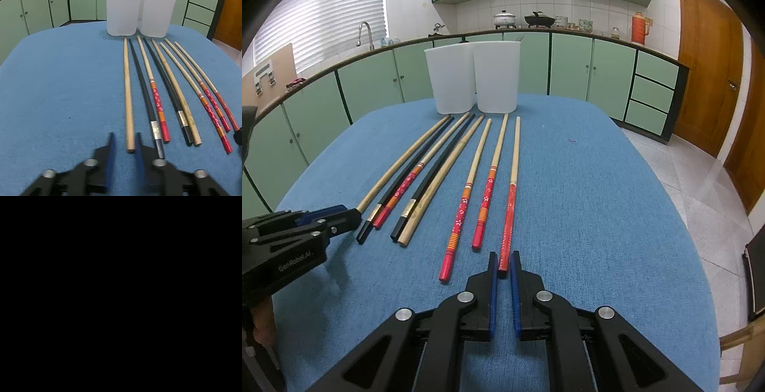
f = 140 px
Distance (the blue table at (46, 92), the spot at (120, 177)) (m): 0.138
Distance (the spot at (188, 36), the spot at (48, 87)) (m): 0.360
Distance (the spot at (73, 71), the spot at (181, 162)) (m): 0.182
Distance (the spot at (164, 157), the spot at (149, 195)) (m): 0.037
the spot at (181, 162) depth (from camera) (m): 0.108
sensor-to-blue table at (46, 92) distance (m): 0.163
